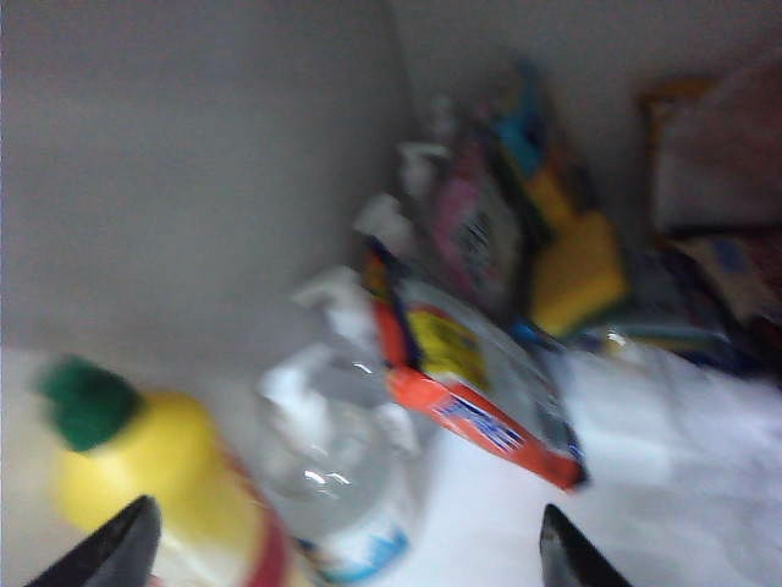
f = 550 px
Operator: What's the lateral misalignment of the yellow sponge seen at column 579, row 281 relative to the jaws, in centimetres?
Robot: Right by 14.5 centimetres
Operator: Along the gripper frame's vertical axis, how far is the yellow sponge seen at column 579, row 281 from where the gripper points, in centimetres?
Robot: Down by 13.9 centimetres
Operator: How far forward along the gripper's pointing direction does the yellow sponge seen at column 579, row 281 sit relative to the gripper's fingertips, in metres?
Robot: Approx. 0.317 metres
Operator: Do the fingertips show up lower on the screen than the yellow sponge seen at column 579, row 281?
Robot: Yes
